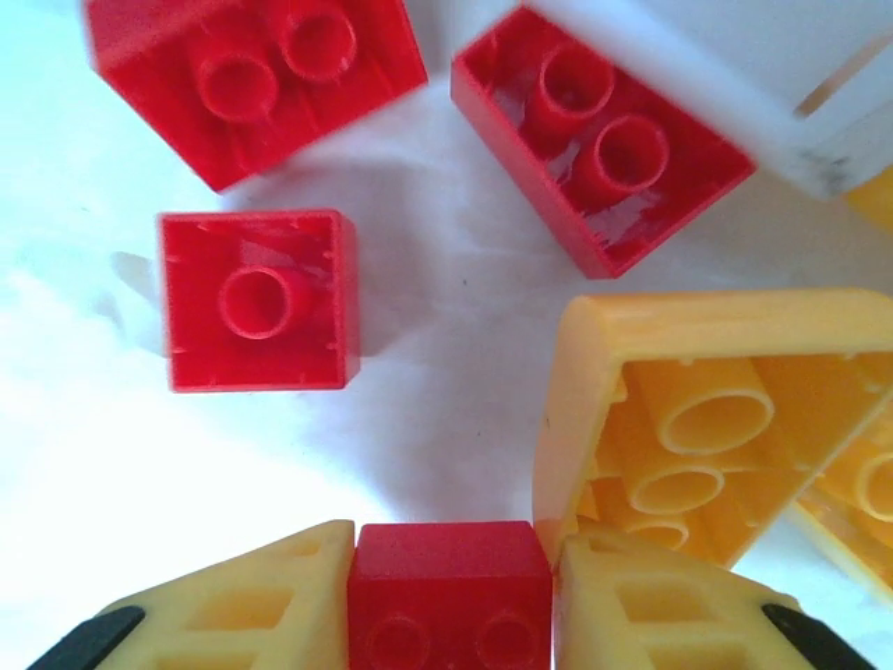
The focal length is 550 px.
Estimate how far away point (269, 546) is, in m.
0.08
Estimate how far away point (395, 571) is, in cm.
7.9
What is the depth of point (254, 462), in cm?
12.3
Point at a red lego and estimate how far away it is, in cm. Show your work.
Location: (240, 83)
Endpoints: (122, 95), (399, 95)
Size in pixels = 399 - 122 = 277 px
True size ≈ 4.7 cm
Distance = focal length * true size / size in pixels = 550 * 4.7 / 277 = 9.3 cm
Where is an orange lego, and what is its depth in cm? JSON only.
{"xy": [699, 408], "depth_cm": 6.8}
